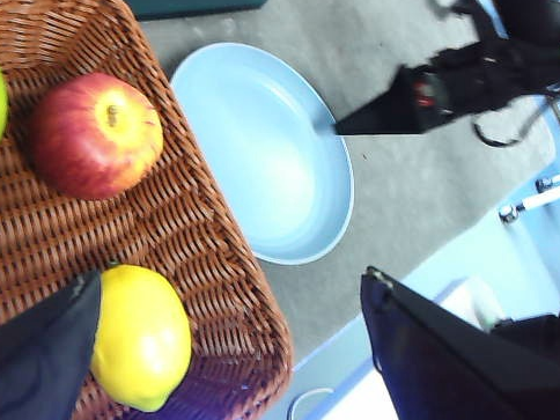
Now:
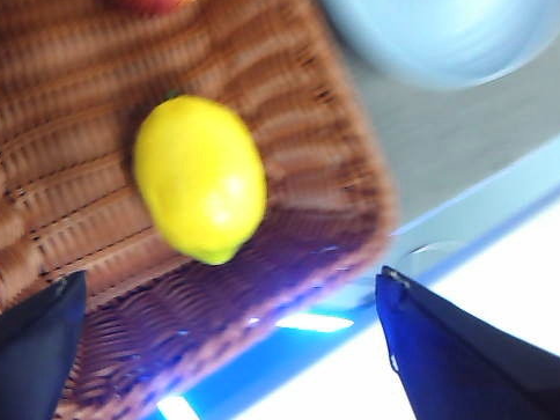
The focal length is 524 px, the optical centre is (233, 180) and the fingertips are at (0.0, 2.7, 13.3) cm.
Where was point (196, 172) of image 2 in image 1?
[138, 327]
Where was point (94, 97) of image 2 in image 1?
[38, 270]
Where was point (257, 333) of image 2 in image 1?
out of view
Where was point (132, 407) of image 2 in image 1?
out of view
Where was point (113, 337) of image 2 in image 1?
out of view
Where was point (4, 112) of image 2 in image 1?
out of view
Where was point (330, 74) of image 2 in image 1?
[235, 241]
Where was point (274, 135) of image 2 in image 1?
[188, 294]
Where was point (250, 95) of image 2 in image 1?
[167, 261]
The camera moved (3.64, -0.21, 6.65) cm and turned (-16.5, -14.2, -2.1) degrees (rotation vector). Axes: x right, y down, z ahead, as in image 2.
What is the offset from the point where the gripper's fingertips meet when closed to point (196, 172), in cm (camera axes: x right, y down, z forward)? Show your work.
Match in image 1: (138, 327)
Lens distortion: small
With the camera's turn undone = (138, 327) rotated by (16.5, 14.2, 2.1) degrees = (269, 170)
Shift in x = 269 - 196 = 73 px
Pixels from centre = 269 - 233 = 36 px
Depth = (focal length · move right - pixels from centre · move ahead) / shift = (524 · 3.64 - 36 · 6.65) / 73 = (1907.36 - 239.4) / 73 = 1667.96 / 73 = 22.8 cm
Right of the camera = (x - centre x) · depth / focal length = (196 - 233) · 22.8 / 524 = -1.6 cm
Down from the camera = (y - centre y) · depth / focal length = (172 - 180) · 22.8 / 524 = -0.3 cm
From the fingertips = (right, down, depth) - fingertips = (-1.6, -0.3, 22.8) - (0.0, 2.7, 13.3) = (-1.6, -3.0, 9.5) cm
Between the fingers? no
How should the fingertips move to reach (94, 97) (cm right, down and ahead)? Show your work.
Match in image 1: (38, 270)
Lens distortion: small
With the camera's turn undone = (38, 270) rotated by (16.5, 14.2, 2.1) degrees = (177, 112)
Shift in x = 177 - 94 = 83 px
Pixels from centre = 177 - 233 = -56 px
Depth = (focal length · move right - pixels from centre · move ahead) / shift = (524 · 3.64 - (-56) · 6.65) / 83 = (1907.36 - (-372.4)) / 83 = 2279.76 / 83 = 27.5 cm
Right of the camera = (x - centre x) · depth / focal length = (94 - 233) · 27.5 / 524 = -7.3 cm
Down from the camera = (y - centre y) · depth / focal length = (97 - 180) · 27.5 / 524 = -4.4 cm
From the fingertips = (right, down, depth) - fingertips = (-7.3, -4.4, 27.5) - (0.0, 2.7, 13.3) = (-7.3, -7.1, 14.2) cm
Between the fingers? no
